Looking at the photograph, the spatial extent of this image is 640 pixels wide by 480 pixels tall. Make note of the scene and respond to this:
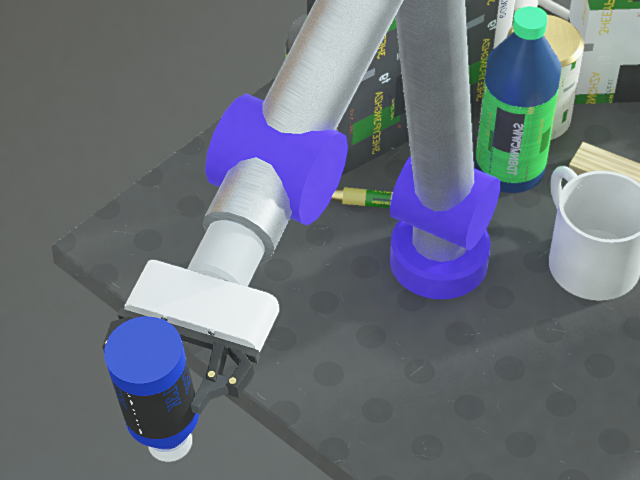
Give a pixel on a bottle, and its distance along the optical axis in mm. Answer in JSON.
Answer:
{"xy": [519, 104], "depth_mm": 1639}

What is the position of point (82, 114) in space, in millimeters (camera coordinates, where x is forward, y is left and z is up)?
(2653, 352, 186)

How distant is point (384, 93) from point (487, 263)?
19.1 cm

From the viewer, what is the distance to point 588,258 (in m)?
1.61

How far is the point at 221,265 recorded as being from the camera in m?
1.19

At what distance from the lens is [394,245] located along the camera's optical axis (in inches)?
64.70

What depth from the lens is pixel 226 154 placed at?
1.24m

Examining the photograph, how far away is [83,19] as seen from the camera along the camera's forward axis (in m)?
2.79

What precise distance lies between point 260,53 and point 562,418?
129.6 cm

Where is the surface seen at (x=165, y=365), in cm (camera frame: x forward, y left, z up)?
(110.1, 9.5, -7.7)

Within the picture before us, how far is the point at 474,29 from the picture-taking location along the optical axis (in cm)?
171.4

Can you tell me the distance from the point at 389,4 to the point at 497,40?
2.028 ft

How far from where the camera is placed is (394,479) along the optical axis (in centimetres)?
151.9

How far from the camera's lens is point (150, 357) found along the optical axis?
1.10 metres

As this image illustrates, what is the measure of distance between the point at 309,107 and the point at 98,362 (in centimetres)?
119.6

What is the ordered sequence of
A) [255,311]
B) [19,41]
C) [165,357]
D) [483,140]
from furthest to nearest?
[19,41] → [483,140] → [255,311] → [165,357]

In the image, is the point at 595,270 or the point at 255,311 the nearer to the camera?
the point at 255,311

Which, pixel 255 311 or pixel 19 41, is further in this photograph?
pixel 19 41
